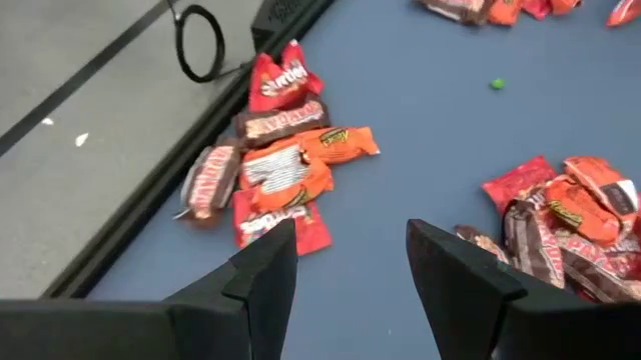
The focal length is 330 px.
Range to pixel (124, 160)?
approximately 47.1 inches

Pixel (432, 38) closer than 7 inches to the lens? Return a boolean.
false

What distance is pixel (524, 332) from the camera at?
approximately 2.1 inches

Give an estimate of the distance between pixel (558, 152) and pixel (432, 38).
approximately 7.5 inches

